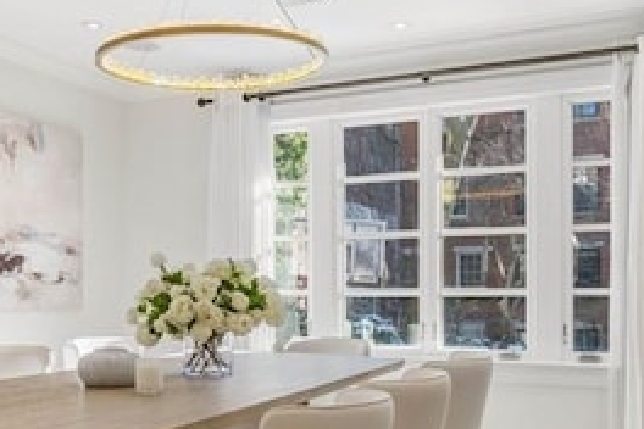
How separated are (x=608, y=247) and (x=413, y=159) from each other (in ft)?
4.43

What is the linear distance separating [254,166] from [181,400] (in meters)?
3.47

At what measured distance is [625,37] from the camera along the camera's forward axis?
17.0 ft

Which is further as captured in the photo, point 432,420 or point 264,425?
point 432,420

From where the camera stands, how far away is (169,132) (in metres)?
6.38

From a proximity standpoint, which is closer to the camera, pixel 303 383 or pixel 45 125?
pixel 303 383

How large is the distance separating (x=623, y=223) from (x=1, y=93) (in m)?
3.88

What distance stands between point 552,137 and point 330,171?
4.84ft

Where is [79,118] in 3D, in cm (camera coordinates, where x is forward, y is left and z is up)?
(593, 177, 70)

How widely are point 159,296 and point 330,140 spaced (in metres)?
2.97

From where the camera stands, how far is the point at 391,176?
18.9 ft

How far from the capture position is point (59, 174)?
560cm

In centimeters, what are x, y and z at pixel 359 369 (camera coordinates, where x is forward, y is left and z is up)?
(354, -16, -67)

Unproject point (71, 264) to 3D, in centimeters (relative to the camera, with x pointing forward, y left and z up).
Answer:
(567, 177, -35)

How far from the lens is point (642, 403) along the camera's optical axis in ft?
15.7

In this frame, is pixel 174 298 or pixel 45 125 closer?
pixel 174 298

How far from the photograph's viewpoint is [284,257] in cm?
600

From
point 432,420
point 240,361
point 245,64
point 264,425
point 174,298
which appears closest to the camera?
point 264,425

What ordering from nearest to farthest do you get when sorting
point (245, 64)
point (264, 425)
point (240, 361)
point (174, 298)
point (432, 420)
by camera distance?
point (264, 425), point (432, 420), point (174, 298), point (240, 361), point (245, 64)

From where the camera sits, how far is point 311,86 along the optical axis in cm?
582

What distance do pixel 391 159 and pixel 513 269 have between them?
1.10m

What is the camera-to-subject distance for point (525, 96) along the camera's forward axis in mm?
5435

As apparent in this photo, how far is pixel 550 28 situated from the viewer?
5.21 metres
